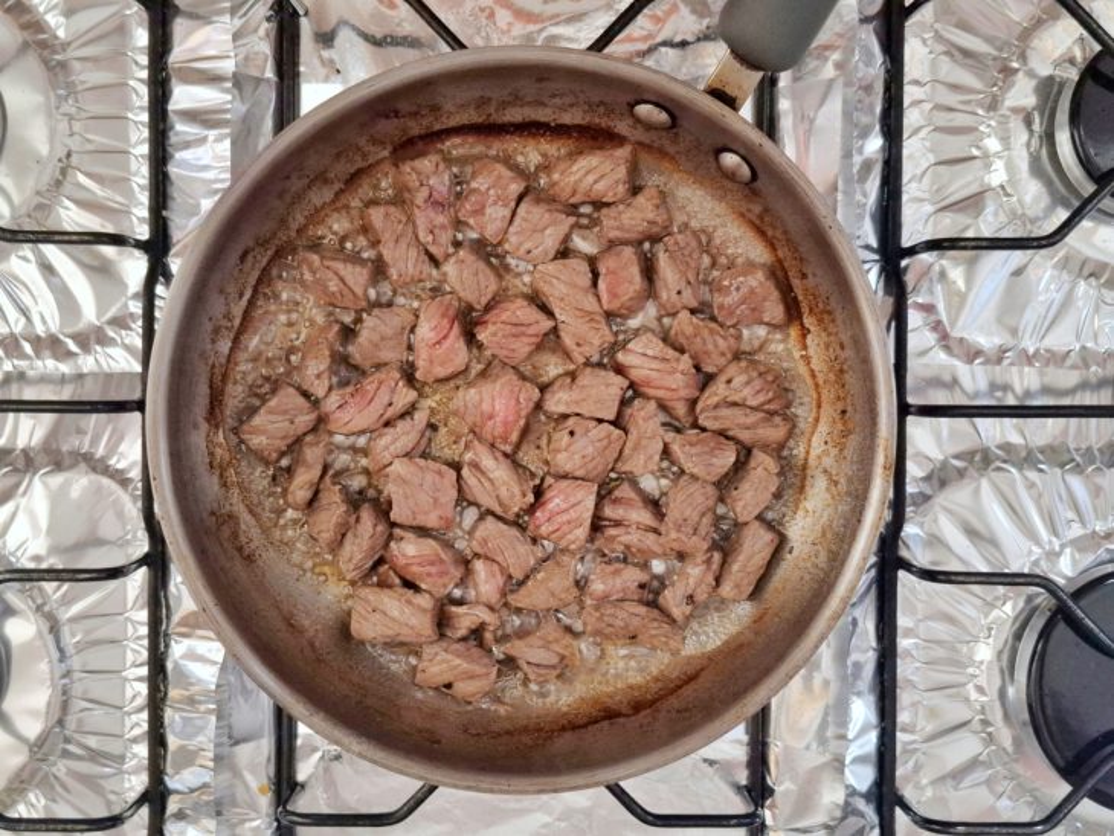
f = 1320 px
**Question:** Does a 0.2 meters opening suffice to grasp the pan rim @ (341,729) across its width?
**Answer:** No

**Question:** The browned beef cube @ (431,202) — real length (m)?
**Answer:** About 0.042 meters

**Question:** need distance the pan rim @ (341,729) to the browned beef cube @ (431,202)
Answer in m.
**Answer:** About 0.210 meters

